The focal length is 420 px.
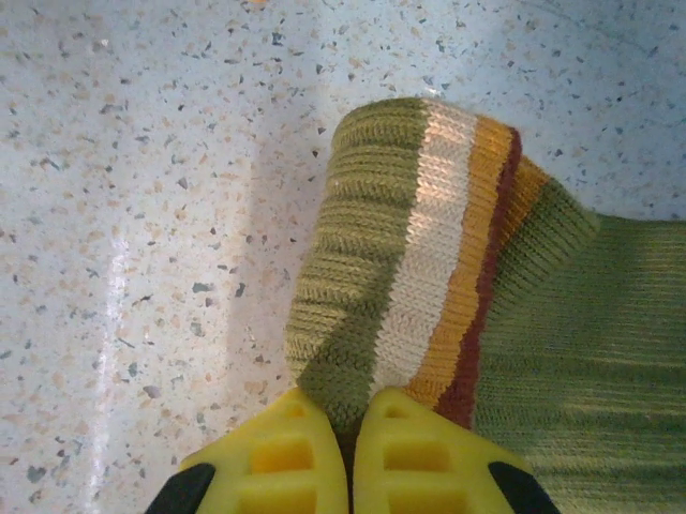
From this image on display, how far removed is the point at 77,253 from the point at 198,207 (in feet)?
0.114

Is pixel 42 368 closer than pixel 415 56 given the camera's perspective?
Yes

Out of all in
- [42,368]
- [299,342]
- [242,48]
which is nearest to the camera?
[299,342]

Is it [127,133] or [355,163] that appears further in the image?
[127,133]

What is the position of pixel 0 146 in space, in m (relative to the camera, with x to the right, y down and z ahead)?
(-0.099, -0.033, 0.119)

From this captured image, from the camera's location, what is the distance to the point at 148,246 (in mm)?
117

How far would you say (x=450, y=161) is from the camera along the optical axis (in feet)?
0.282

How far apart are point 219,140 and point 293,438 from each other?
0.092 m

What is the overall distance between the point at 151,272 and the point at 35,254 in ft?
0.103

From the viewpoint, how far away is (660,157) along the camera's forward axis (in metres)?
0.145

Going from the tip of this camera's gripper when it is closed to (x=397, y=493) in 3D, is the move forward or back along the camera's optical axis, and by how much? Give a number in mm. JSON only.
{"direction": "back", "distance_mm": 36}

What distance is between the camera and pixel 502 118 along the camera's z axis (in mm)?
141

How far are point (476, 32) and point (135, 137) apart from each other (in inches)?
4.79

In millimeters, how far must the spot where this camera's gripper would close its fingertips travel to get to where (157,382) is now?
52

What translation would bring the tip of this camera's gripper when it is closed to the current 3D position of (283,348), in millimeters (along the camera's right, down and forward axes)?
(-18, -11, 21)

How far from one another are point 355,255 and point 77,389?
0.081 meters

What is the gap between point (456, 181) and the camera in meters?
0.086

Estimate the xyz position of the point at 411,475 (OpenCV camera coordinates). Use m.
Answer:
(0.010, 0.031, 0.060)

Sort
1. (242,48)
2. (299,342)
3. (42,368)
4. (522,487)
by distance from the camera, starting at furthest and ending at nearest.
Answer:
(242,48) → (42,368) → (299,342) → (522,487)

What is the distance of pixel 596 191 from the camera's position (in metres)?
0.138

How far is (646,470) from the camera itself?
11.3cm

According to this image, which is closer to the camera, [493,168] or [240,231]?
[493,168]

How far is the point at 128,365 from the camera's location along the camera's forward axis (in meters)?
0.109

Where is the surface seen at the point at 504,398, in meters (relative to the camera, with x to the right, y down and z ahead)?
(0.043, 0.037, 0.112)

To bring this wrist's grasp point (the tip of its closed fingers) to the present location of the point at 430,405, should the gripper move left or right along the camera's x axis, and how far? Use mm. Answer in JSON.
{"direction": "right", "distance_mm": 17}

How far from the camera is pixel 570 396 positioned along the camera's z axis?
11.5 cm

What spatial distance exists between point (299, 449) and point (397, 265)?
38 millimetres
